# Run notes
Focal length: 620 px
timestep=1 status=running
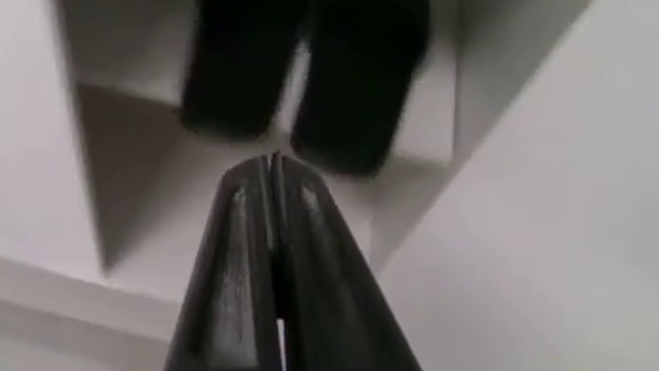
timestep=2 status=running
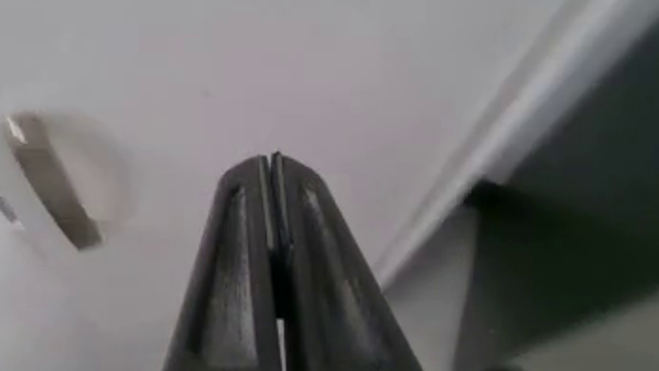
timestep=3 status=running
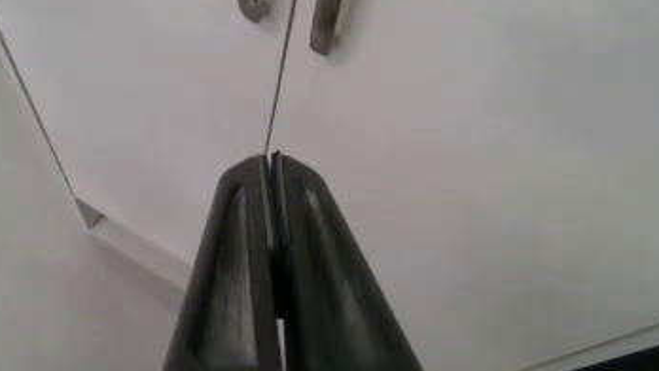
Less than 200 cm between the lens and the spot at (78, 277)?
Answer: Yes.
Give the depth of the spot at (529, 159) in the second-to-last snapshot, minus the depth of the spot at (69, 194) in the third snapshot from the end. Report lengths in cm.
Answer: 40.3
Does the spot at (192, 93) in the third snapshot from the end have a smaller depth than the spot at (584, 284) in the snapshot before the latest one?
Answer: Yes.
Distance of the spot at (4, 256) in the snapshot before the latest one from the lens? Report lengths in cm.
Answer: 97.9
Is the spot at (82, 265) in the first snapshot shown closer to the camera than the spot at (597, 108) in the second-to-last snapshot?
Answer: Yes.
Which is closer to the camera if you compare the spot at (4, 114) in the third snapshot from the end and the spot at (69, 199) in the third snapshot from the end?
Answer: spot at (4, 114) in the third snapshot from the end
